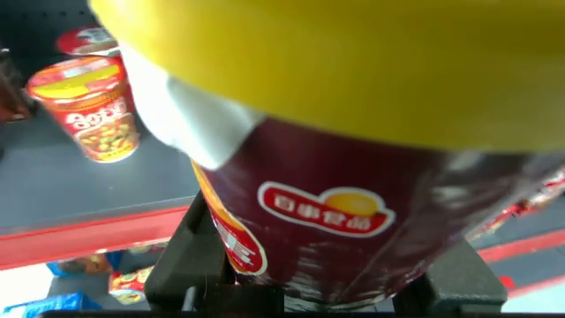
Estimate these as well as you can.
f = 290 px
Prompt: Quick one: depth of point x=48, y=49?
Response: 44.3 centimeters.

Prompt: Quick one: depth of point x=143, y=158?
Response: 36.3 centimeters.

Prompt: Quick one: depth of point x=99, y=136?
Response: 32.6 centimeters.

